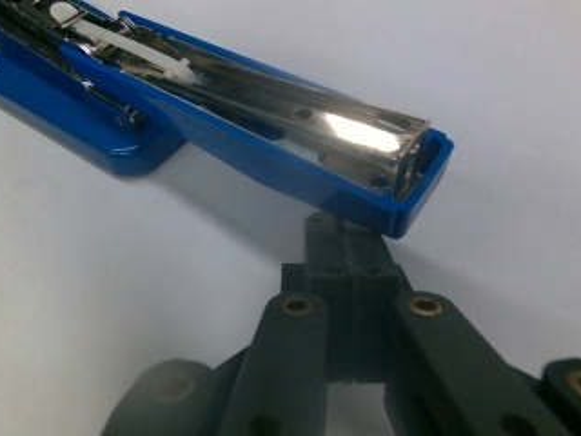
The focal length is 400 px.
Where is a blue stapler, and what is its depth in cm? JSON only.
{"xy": [131, 89], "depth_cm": 11.0}
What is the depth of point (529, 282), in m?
0.11
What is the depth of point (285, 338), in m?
0.06
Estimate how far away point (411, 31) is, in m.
0.17
